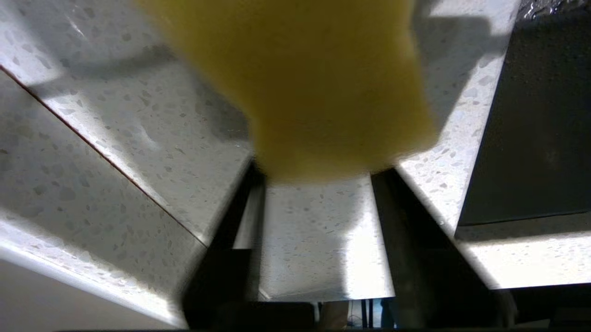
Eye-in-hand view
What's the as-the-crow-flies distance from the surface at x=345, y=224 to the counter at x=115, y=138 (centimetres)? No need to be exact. Estimated: 12 cm.
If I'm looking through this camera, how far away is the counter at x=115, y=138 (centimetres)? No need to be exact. Approximately 12 cm.
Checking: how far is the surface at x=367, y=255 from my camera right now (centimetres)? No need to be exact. It's 20 cm away.
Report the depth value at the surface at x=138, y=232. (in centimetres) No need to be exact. I'd say 14 cm.
